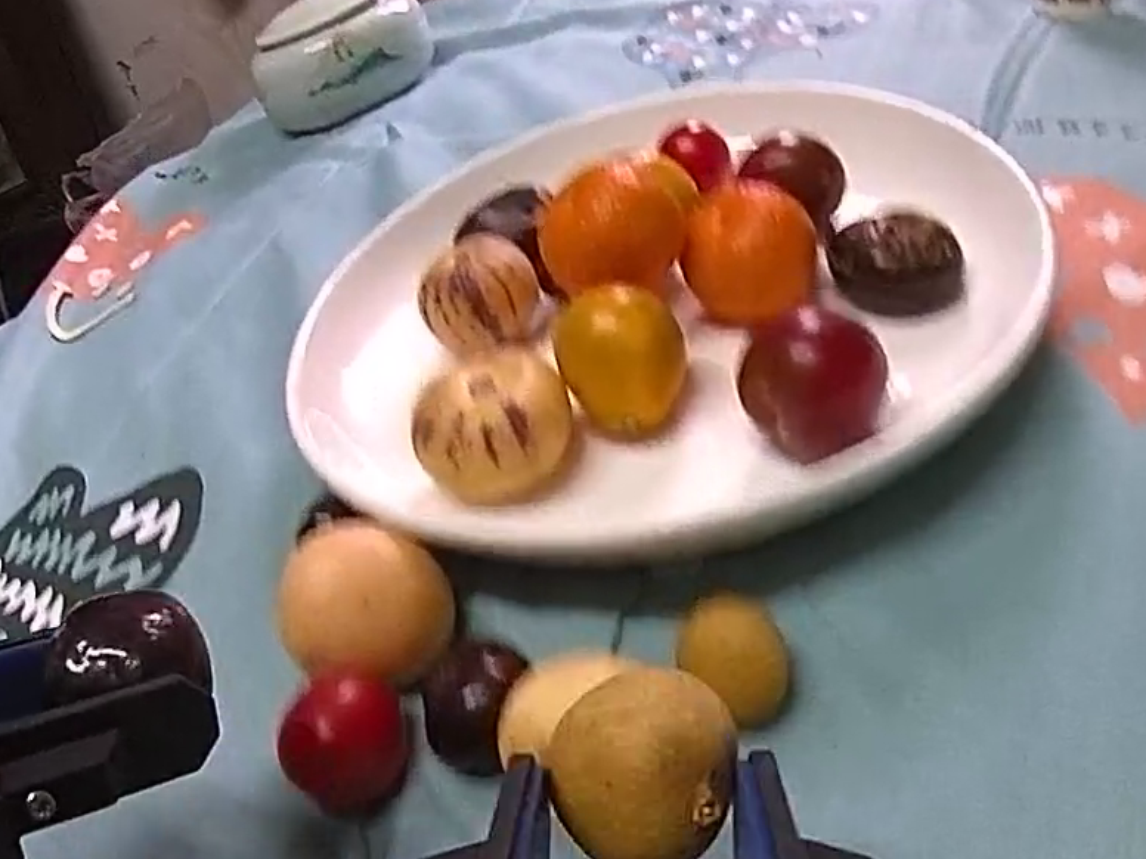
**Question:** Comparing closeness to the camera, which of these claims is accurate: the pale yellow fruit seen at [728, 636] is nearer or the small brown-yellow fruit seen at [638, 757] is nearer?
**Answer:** The small brown-yellow fruit is nearer.

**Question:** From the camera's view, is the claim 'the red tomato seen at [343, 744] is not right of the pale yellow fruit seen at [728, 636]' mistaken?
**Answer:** No.

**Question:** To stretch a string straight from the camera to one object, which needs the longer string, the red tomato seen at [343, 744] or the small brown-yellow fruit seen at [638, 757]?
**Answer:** The red tomato.

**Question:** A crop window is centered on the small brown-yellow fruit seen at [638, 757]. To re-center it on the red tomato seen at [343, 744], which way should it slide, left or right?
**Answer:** Left.

